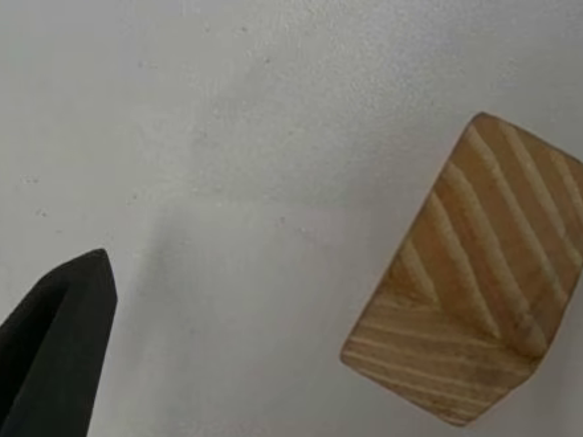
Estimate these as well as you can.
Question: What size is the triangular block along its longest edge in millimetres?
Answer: Around 47 mm.

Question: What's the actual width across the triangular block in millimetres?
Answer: Around 25 mm.

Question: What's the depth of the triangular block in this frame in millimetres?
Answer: Around 120 mm.

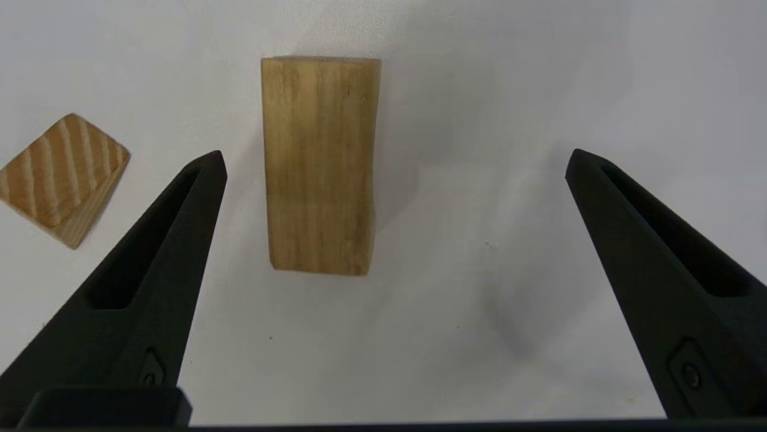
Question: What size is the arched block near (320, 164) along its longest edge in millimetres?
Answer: Around 60 mm.

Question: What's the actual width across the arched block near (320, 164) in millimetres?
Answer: Around 30 mm.

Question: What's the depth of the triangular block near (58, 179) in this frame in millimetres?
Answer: Around 145 mm.

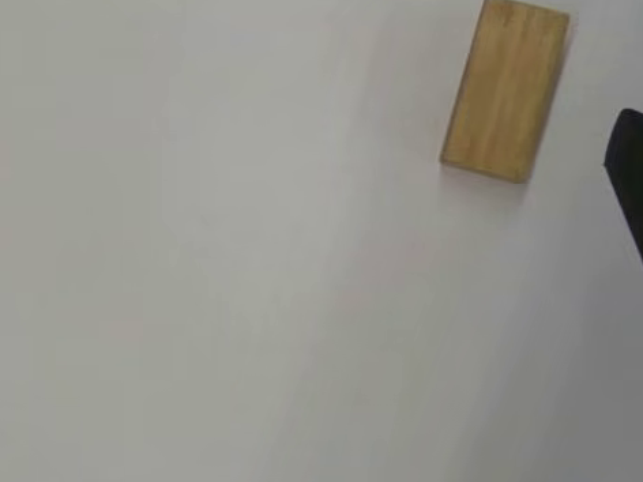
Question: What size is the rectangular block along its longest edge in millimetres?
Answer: Around 59 mm.

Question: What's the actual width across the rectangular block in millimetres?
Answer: Around 30 mm.

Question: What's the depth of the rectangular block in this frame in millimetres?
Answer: Around 294 mm.

